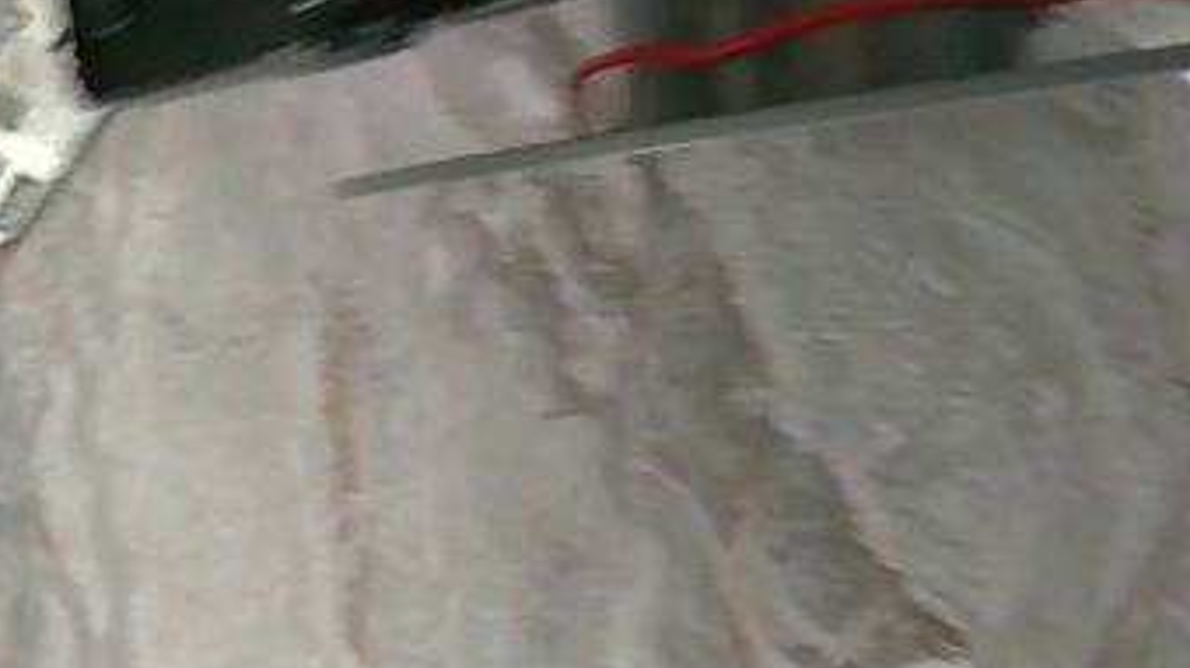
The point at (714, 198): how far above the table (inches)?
Around 0.0 inches.
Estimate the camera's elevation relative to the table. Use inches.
Around 13.5 inches.
